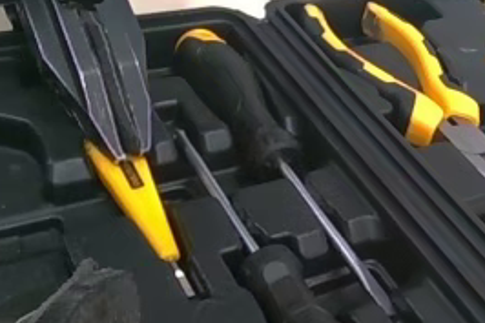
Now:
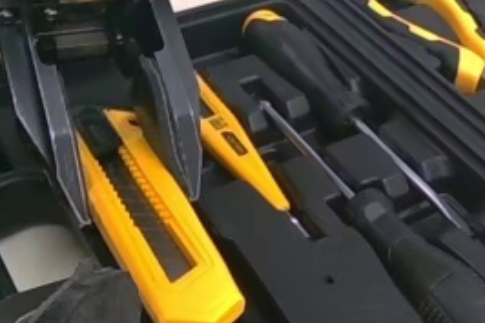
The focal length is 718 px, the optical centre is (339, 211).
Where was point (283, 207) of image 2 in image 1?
[170, 255]
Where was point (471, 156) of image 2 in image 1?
[407, 218]
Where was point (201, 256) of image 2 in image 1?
hidden
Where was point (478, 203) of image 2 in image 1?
[407, 276]
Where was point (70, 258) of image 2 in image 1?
out of view
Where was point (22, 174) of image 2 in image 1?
out of view
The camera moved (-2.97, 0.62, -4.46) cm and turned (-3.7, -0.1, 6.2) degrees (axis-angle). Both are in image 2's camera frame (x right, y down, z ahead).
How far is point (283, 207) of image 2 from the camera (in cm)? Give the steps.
Same point in image 1: (170, 255)
Lens distortion: small
Corrected for the turn = (170, 255) rotated by (3.7, 0.1, -6.2) degrees = (175, 227)
Shift in x = 175 - 283 = -108 px
Pixels from centre = 175 - 339 = -164 px
Depth = (focal length * move right - pixels from centre * move ahead) / shift = (718 * (-2.97) - (-164) * (-4.46)) / (-108) = (-2132.46 - 731.44) / (-108) = -2863.9 / (-108) = 26.5 cm
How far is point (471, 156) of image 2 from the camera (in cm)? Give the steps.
Same point in image 1: (407, 218)
Lens distortion: small
Corrected for the turn = (407, 218) rotated by (3.7, 0.1, -6.2) degrees = (406, 164)
Shift in x = 406 - 471 = -65 px
Pixels from centre = 406 - 339 = 67 px
Depth = (focal length * move right - pixels from centre * move ahead) / shift = (718 * (-2.97) - 67 * (-4.46)) / (-65) = (-2132.46 - (-298.82)) / (-65) = -1833.64 / (-65) = 28.2 cm
